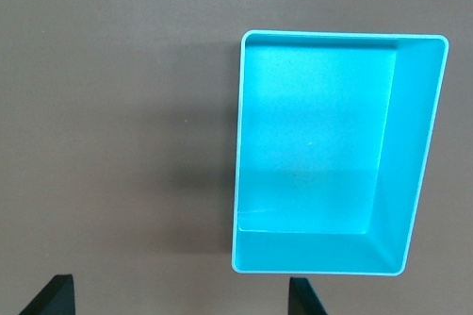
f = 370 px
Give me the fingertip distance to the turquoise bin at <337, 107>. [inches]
Approx. 17.5 inches.

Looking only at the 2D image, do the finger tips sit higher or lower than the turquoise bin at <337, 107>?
Lower.

